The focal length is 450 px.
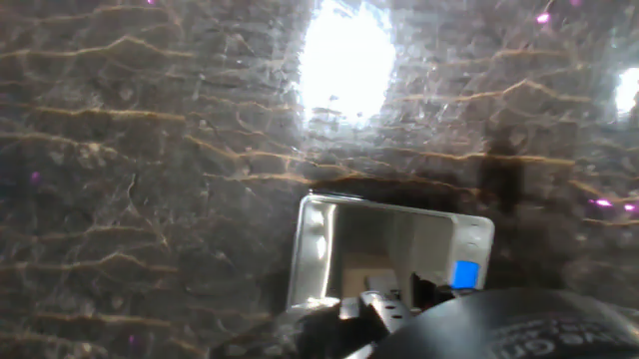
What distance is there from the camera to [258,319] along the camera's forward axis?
0.329 meters

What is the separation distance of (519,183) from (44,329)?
359mm

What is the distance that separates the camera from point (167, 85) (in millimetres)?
326

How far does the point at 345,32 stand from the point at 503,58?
0.112m

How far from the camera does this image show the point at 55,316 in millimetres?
327

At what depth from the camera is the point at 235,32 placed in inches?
12.66

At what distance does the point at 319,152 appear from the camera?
0.326 m

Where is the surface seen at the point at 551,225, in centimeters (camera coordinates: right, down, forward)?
(16.3, 3.1, 32.8)

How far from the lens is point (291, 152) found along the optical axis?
32.7 cm

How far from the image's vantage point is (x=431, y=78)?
1.055 feet

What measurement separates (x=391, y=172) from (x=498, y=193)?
0.257 ft

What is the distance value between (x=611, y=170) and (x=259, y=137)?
0.831 ft

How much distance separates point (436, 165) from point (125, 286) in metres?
0.241

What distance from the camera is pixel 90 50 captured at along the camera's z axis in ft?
1.065

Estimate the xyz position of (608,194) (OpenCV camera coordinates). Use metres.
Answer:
(0.202, 0.009, 0.325)

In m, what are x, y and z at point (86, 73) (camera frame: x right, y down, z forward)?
(-0.172, -0.078, 0.326)

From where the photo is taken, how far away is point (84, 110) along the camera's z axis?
0.328 metres

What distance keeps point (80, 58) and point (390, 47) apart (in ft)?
0.728
